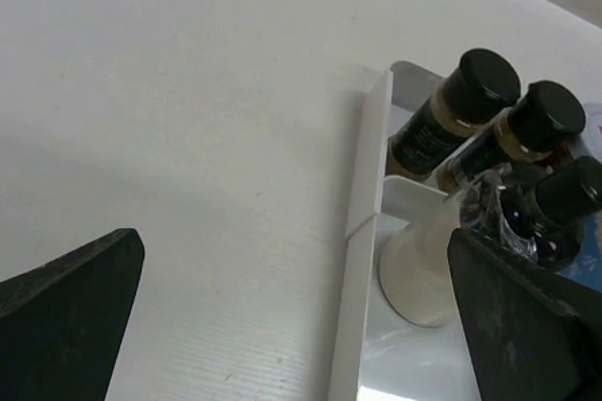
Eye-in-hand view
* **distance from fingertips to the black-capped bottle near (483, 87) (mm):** 188
